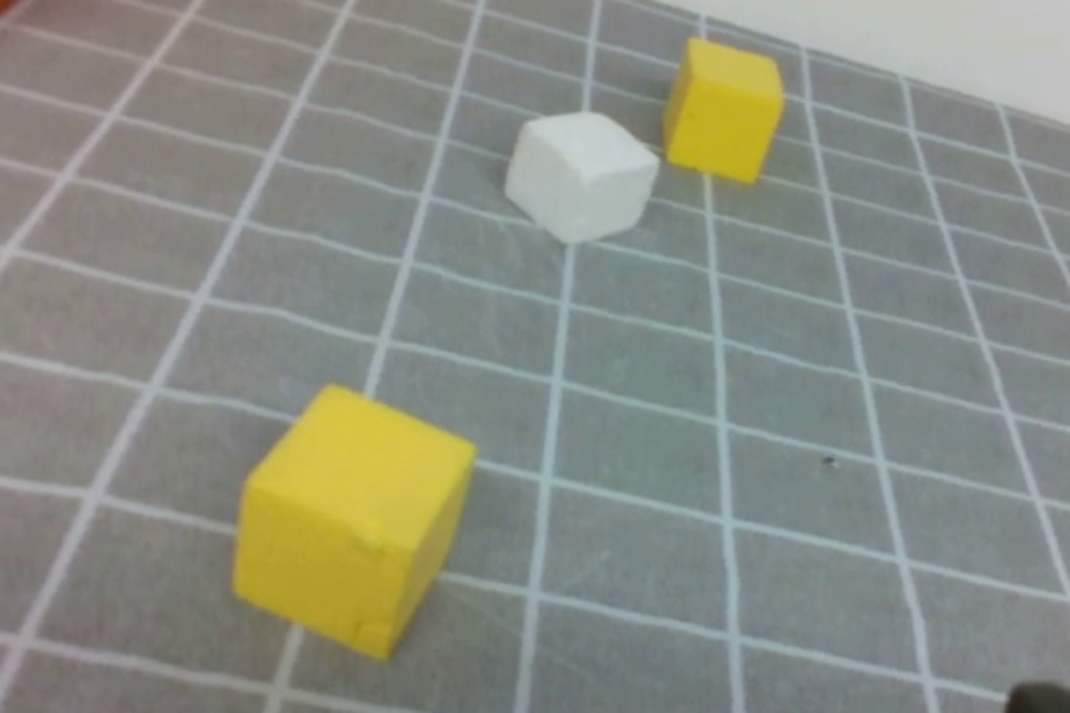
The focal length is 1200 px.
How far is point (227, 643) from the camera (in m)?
0.245
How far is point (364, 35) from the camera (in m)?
0.468
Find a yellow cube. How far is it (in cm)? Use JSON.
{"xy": [352, 505], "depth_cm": 23.3}
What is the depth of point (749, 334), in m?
0.386
